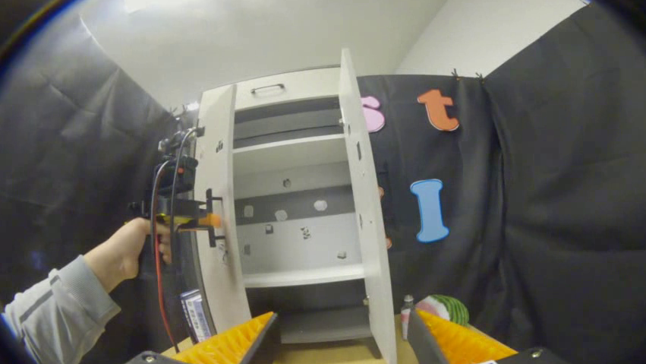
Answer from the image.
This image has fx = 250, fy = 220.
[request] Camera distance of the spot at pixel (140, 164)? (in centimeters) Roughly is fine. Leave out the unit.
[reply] 101
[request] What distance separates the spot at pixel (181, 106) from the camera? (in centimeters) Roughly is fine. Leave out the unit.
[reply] 123
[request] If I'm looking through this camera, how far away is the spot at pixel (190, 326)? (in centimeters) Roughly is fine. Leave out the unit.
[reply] 64
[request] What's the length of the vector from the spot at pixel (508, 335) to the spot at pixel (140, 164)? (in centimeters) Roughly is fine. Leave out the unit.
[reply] 225
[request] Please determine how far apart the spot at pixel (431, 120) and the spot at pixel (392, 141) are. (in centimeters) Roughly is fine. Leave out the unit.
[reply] 25
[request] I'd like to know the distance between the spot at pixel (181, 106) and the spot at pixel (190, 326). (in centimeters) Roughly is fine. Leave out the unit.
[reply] 130
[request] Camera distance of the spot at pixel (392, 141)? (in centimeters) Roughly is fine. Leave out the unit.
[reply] 109
